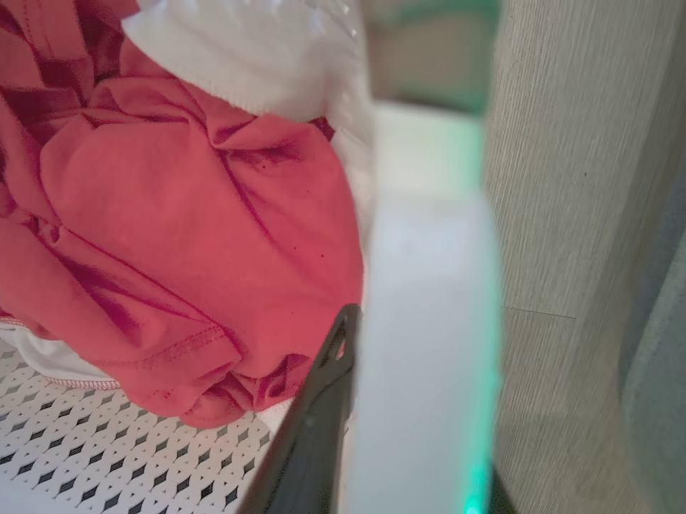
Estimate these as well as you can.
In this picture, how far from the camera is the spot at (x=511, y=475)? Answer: 31.9 cm
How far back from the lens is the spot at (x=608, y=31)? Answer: 23.6 cm
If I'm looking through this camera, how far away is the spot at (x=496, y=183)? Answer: 27.9 cm
